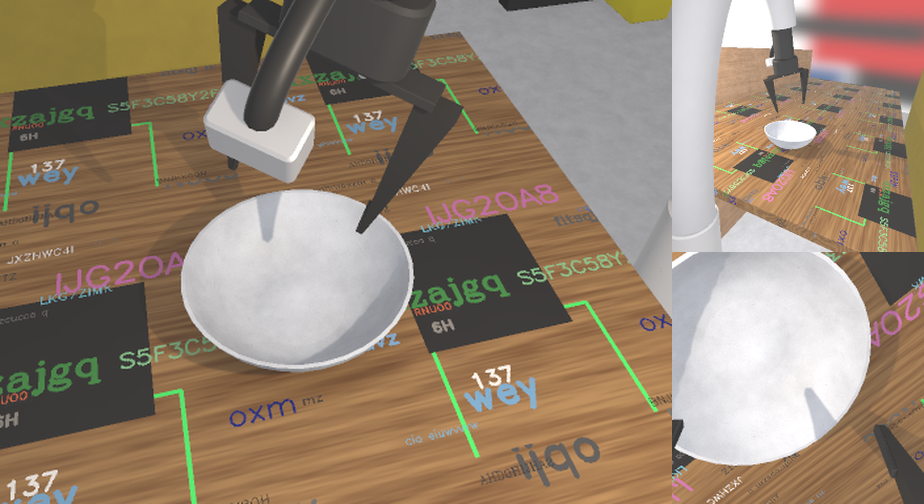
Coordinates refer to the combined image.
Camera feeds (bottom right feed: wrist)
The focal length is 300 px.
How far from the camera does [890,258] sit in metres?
0.261

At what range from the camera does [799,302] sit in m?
0.244

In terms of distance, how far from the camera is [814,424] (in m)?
0.263

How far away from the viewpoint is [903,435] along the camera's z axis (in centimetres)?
36.2
